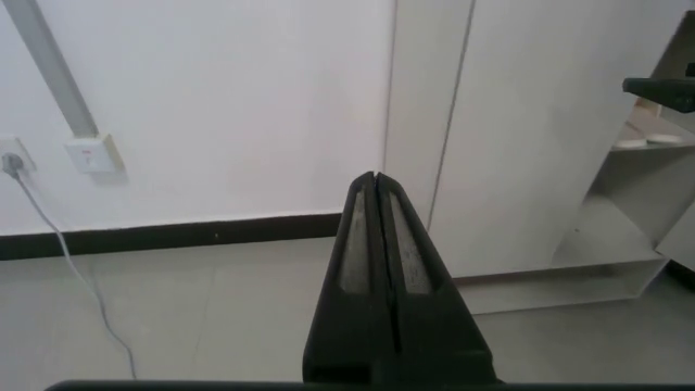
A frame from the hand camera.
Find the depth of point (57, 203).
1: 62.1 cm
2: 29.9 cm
1
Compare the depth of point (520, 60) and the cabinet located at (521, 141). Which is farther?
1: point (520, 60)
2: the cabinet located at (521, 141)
2
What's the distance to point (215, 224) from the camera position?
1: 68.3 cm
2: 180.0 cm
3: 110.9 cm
1
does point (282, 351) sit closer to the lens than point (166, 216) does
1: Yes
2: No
1
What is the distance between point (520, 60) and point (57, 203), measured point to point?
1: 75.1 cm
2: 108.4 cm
1
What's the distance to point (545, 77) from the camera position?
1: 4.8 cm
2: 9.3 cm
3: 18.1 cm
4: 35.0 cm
4
